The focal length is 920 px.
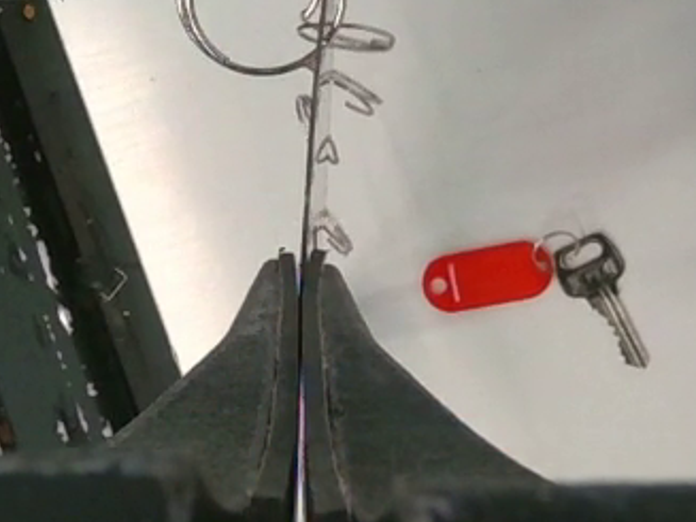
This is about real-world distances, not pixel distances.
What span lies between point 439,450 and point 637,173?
286 mm

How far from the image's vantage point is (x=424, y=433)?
0.276ft

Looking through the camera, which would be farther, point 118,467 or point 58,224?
point 58,224

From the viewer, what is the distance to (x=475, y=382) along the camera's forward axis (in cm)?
35.9

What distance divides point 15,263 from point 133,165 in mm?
64

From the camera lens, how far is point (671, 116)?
34.0 cm

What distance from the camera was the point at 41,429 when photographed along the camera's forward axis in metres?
0.377

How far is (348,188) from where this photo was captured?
1.168ft

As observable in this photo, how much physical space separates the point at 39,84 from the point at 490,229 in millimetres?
193

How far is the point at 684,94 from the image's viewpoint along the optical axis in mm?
339

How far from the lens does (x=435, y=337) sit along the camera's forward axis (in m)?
0.359

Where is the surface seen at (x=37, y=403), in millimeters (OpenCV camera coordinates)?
(-128, 58, 376)

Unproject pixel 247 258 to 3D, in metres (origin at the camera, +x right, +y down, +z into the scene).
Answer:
(-0.040, -0.001, 0.364)

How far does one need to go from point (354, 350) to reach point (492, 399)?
26.2 centimetres

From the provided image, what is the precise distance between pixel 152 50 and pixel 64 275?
0.099 meters

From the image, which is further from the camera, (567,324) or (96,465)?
(567,324)

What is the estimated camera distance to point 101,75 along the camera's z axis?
0.362 metres

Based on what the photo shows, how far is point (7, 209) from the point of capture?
0.370 meters

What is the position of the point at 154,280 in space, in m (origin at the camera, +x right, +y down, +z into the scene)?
(-0.079, 0.007, 0.370)

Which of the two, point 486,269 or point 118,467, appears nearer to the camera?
point 118,467

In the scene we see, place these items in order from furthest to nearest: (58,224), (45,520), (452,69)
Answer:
(58,224) > (452,69) > (45,520)

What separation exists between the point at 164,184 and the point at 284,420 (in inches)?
11.38

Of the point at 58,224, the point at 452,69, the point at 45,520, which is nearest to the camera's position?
the point at 45,520
